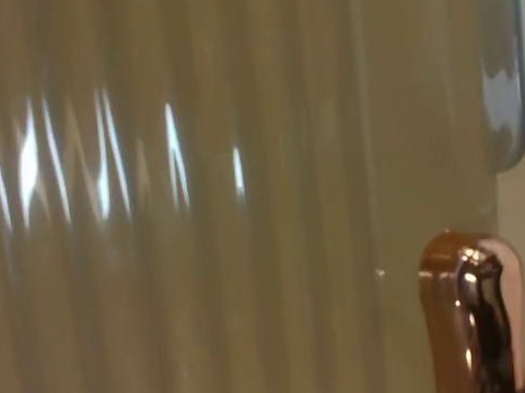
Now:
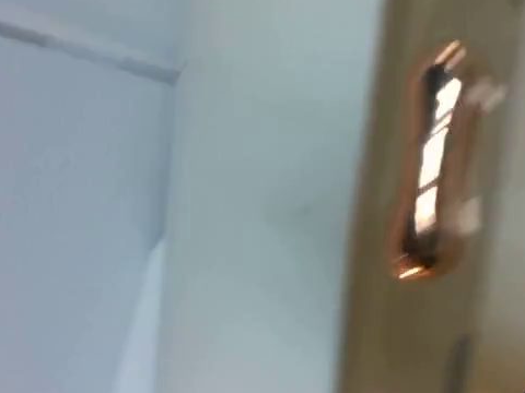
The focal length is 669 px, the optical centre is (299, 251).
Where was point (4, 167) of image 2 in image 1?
out of view
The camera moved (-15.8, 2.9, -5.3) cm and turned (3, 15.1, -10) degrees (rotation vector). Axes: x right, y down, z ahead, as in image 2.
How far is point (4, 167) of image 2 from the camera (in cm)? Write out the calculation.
In image 1: out of view, so can't triangulate
Estimated depth ≈ 42.5 cm
